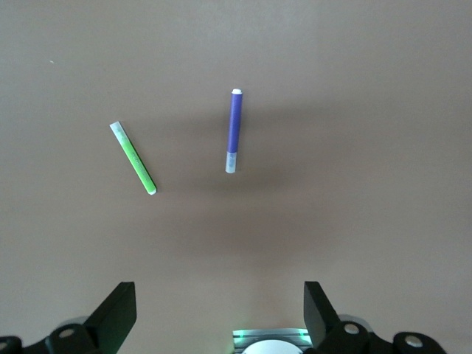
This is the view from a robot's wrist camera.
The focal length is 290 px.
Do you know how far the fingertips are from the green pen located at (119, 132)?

0.368 m.

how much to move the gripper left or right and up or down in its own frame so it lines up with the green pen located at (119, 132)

0.180 m left, 0.113 m up.

